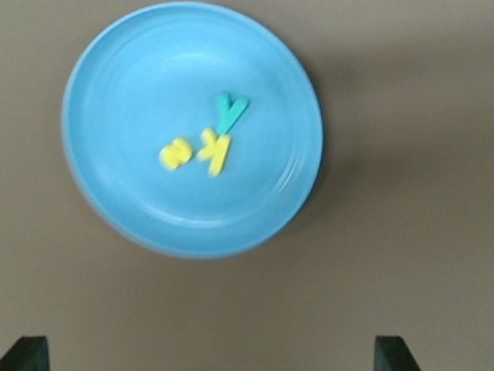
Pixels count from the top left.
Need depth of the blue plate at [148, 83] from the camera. 42.2 cm
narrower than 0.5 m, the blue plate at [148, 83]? yes
